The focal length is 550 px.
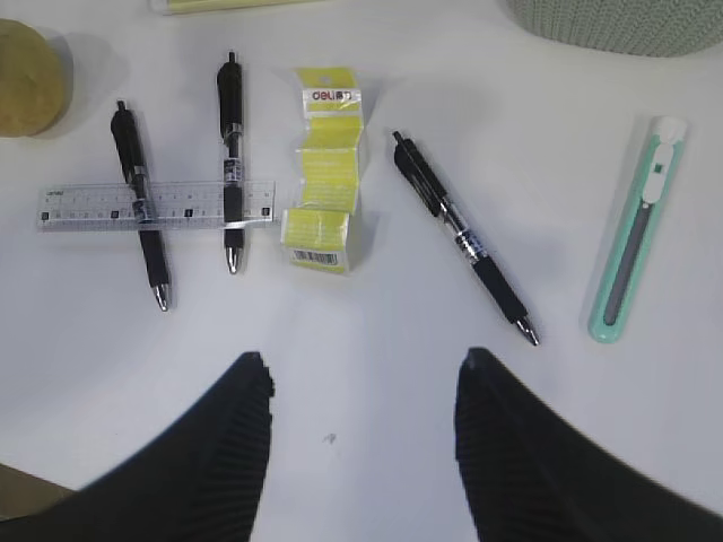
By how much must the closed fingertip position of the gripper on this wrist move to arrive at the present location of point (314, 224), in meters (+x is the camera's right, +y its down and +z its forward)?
(-0.027, -0.040, 0.193)

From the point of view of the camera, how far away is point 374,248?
0.331 metres

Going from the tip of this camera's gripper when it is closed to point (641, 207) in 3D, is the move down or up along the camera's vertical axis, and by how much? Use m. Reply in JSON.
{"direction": "up", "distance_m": 0.048}

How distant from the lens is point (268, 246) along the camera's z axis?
1.128 feet

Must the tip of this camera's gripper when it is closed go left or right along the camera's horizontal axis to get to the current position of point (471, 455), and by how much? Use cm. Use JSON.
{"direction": "right", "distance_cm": 2.2}

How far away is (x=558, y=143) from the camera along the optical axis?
32.1 centimetres

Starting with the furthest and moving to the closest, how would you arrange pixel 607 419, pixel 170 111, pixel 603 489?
1. pixel 170 111
2. pixel 607 419
3. pixel 603 489

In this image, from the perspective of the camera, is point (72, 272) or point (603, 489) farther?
point (72, 272)

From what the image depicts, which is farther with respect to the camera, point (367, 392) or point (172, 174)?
point (172, 174)

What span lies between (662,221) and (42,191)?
0.390 metres

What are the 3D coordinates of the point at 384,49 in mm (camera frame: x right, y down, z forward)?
(13, -128, 354)

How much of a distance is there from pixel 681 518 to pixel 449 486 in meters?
0.255

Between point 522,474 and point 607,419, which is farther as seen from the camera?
point 607,419

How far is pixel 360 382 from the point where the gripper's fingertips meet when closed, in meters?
0.203

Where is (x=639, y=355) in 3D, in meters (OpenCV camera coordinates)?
(0.145, 0.055, 0.293)

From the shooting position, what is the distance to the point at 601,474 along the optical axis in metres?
0.073

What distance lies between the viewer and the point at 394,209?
1.092 ft

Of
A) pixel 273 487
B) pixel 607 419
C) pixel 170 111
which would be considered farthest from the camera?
pixel 170 111

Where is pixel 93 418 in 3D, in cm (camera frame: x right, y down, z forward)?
(-16.7, 10.4, 34.5)

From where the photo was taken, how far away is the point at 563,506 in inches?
2.58

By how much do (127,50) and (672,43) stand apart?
343mm

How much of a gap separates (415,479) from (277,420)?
0.277ft

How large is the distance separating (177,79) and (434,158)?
0.605 feet

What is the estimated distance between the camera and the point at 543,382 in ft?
0.981

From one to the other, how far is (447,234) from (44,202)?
0.262 m

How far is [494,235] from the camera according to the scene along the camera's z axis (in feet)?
1.046

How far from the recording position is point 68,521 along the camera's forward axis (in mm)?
62
